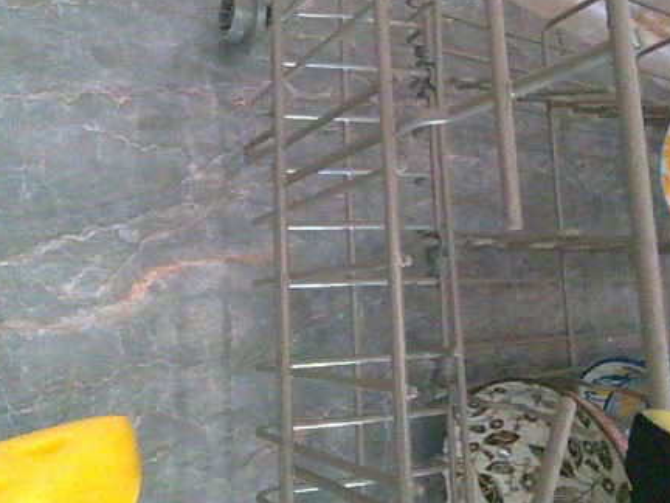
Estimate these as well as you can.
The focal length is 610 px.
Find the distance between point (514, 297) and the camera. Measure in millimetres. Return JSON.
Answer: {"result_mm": 429}
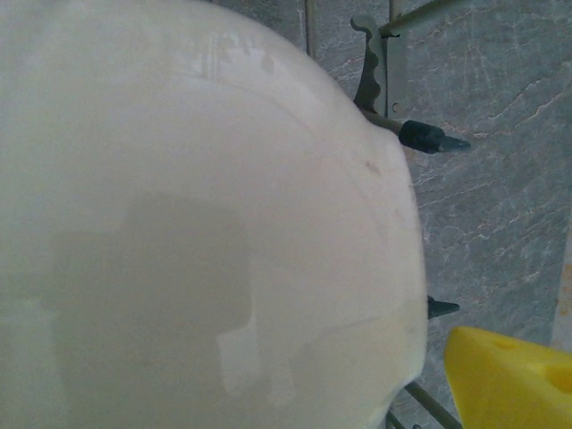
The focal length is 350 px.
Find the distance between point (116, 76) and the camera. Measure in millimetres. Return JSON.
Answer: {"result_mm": 66}
